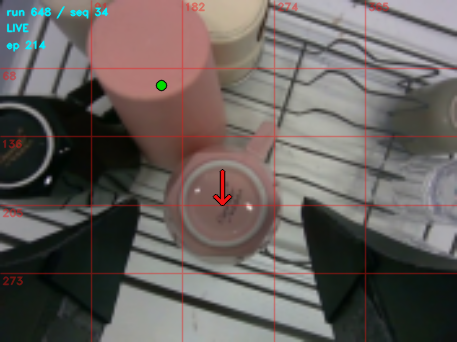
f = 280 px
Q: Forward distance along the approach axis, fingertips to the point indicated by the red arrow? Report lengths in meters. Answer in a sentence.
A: In the gripper's forward direction, the gap from the tips to the point indicated by the red arrow measures 0.007 metres.
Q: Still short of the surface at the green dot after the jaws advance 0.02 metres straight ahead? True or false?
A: true
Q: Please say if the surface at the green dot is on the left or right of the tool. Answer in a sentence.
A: To line up with the surface at the green dot, the gripper must shift left.
